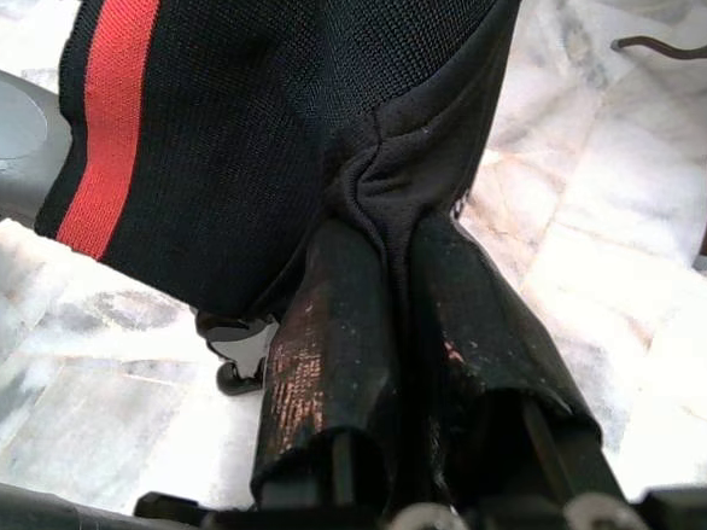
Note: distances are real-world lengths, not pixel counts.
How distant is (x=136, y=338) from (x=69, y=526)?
0.65 m

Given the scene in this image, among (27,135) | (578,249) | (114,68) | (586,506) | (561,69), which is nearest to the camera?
(586,506)

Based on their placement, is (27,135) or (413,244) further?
(27,135)

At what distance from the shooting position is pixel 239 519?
0.06m

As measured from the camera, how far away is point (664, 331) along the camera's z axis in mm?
887

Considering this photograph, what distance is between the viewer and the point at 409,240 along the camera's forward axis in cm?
7.4

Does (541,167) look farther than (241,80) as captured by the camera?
Yes

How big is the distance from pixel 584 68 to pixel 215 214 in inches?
51.05

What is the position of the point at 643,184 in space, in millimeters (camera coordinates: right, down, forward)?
(611, -170, 1022)

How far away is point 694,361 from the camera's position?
86.2 cm

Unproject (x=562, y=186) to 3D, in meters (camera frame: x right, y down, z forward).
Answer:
(0.441, -0.165, 1.024)

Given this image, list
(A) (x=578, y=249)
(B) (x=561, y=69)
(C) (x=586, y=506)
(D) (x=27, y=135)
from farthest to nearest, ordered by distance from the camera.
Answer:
(B) (x=561, y=69)
(A) (x=578, y=249)
(D) (x=27, y=135)
(C) (x=586, y=506)

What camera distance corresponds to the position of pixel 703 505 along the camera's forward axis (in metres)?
0.06

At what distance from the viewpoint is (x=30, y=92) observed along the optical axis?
0.899ft

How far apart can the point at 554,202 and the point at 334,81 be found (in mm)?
1017

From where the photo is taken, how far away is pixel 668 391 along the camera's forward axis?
33.07 inches

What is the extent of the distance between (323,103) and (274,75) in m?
0.01

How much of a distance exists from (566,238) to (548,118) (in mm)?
306

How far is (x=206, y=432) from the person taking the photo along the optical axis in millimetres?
815

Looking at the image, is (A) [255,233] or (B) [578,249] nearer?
(A) [255,233]

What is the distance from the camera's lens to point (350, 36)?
0.09 meters

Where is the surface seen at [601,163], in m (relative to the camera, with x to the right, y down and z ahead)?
(0.535, -0.218, 1.046)

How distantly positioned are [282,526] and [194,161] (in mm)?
71
